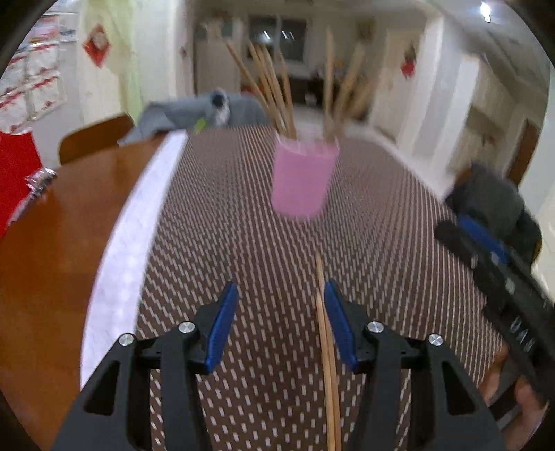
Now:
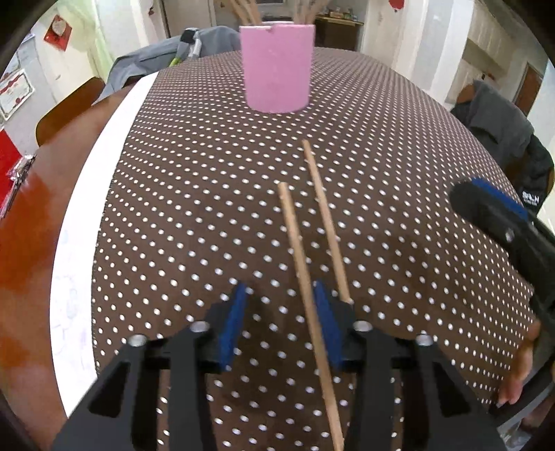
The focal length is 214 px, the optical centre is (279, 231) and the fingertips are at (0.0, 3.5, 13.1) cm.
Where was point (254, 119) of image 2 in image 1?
[277, 222]
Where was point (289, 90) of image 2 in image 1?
[307, 204]
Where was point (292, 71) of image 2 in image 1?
[315, 191]
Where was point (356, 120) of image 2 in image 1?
[362, 236]
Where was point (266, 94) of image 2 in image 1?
[289, 204]
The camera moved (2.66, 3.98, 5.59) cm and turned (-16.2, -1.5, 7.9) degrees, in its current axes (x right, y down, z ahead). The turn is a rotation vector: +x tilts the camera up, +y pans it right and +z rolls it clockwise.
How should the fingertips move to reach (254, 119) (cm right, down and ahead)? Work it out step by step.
Same point in image 1: (277, 222)
Lens distortion: too large to triangulate
Depth ~ 21.0 cm
Right of the camera ~ -2.7 cm
Down from the camera ~ -12.4 cm
From the fingertips = (right, down, depth) - fingertips = (-2.7, -12.4, 21.0) - (0.0, 3.5, 13.1) = (-2.7, -15.9, 7.9) cm
Between the fingers? no
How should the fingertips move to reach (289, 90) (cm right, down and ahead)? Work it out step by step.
Same point in image 1: (307, 204)
Lens distortion: too large to triangulate
Depth ~ 19.2 cm
Right of the camera ~ 1.0 cm
Down from the camera ~ -15.2 cm
From the fingertips = (right, down, depth) - fingertips = (1.0, -15.2, 19.2) - (0.0, 3.5, 13.1) = (1.0, -18.7, 6.1) cm
Between the fingers? no
